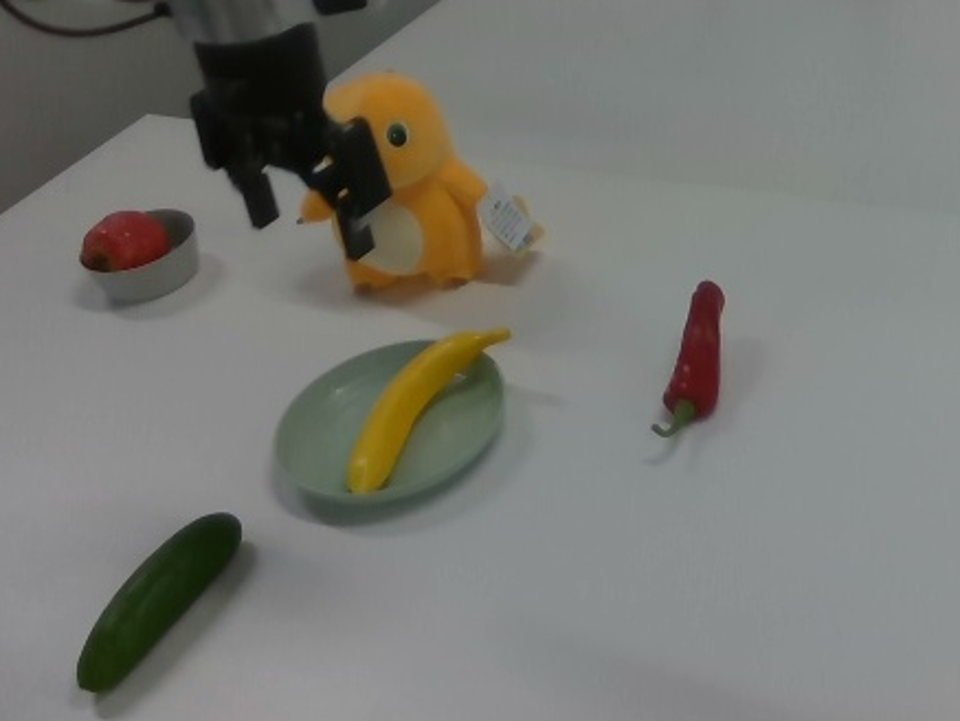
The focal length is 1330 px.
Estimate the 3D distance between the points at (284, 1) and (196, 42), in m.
0.078
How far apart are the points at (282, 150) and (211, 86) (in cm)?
5.9
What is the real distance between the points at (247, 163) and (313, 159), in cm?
6.0
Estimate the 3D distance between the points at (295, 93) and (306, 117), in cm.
1.9
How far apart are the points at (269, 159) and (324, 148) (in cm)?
4.3
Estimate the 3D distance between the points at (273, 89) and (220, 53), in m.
0.037
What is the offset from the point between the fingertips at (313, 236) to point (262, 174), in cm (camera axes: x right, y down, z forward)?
-3.7, -4.4, 0.5
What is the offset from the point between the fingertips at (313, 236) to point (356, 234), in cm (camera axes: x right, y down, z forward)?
4.1, -0.1, -4.3
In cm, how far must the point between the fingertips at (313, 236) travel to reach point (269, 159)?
6.8
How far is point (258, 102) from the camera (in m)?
0.836
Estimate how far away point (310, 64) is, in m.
0.849
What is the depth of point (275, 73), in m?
0.830
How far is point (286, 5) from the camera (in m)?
0.805
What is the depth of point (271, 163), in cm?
89.7
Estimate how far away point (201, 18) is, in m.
0.799
